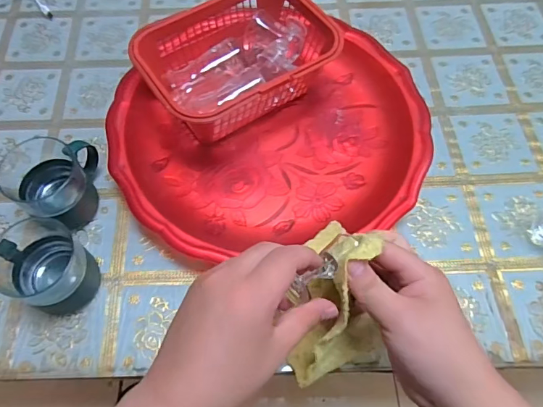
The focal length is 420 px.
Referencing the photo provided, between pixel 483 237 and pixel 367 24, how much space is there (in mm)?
341

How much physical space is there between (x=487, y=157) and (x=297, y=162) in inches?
8.97

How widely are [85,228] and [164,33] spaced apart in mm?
232

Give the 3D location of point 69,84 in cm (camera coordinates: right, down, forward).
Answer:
(-26.9, -15.8, 53.8)

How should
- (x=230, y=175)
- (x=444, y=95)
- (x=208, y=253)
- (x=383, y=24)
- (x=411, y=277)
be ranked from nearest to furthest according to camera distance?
(x=411, y=277) → (x=208, y=253) → (x=230, y=175) → (x=444, y=95) → (x=383, y=24)

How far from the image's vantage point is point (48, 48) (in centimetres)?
56.4

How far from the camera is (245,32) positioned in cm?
51.8

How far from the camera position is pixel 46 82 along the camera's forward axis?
21.32 inches

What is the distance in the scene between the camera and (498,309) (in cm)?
43.4

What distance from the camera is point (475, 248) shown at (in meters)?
0.461

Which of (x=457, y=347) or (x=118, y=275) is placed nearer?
(x=457, y=347)

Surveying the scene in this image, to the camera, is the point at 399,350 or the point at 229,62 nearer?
the point at 399,350

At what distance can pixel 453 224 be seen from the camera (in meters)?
0.474

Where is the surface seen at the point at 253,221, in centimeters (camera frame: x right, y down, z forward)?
(-2.1, 1.9, 45.5)

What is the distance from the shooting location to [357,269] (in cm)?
30.3

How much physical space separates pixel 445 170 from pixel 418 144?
59 mm

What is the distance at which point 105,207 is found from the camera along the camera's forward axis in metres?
0.464

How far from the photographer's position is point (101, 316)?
0.411 metres

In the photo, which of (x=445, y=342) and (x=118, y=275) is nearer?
(x=445, y=342)

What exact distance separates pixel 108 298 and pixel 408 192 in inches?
12.76

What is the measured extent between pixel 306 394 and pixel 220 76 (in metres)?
0.596

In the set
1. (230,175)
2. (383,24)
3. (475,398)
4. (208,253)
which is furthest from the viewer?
(383,24)

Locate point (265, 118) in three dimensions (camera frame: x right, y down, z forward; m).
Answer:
(-0.009, -0.106, 0.520)
